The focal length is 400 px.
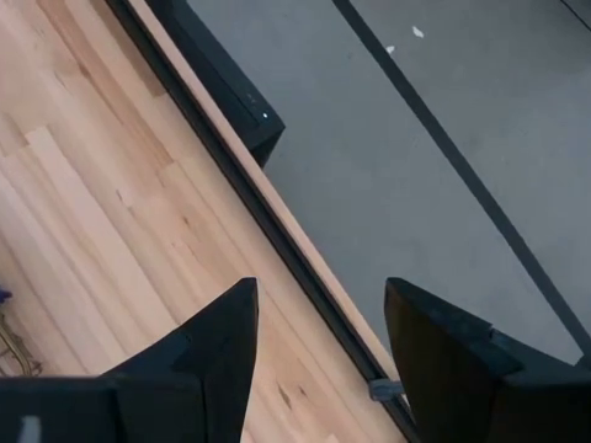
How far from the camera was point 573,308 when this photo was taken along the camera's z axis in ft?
5.12

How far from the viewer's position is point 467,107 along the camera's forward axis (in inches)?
65.64

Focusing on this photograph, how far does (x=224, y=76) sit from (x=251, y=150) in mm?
184

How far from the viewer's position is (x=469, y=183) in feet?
5.18

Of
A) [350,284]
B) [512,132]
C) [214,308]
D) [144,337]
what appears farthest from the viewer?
[512,132]

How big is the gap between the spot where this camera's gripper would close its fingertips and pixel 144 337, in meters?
0.35

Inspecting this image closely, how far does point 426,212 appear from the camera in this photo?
149.6 cm

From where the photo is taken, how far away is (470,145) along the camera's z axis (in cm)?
162.4

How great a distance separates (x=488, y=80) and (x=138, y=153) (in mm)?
1717

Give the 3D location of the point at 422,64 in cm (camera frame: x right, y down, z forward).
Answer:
(52.4, -64.7, 166.2)

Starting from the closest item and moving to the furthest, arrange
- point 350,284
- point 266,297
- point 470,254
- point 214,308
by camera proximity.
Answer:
point 214,308 < point 266,297 < point 350,284 < point 470,254

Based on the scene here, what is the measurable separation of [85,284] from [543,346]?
1613mm

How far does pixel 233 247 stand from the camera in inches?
17.62

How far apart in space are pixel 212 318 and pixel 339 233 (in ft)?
4.32

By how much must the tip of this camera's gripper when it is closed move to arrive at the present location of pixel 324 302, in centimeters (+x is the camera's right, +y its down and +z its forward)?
(2.3, 7.1, 34.0)

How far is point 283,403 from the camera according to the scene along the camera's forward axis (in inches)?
16.71

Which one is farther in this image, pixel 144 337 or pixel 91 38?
pixel 91 38

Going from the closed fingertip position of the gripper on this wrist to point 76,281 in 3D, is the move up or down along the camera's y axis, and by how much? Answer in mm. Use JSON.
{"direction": "down", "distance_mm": 41}

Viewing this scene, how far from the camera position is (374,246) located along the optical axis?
55.43 inches

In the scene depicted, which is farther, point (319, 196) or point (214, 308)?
point (319, 196)

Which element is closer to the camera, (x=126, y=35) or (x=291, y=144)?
(x=126, y=35)

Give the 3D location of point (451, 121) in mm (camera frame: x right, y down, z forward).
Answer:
(627, -405, 1630)

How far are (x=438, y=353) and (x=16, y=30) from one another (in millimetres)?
551

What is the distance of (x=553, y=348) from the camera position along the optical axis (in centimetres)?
149.3

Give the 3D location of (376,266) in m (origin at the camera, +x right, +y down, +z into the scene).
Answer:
(0.277, 0.155, 1.393)

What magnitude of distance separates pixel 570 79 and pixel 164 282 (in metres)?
2.15

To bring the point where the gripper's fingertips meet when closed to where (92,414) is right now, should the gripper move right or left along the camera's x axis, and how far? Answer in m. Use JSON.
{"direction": "left", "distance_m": 0.027}
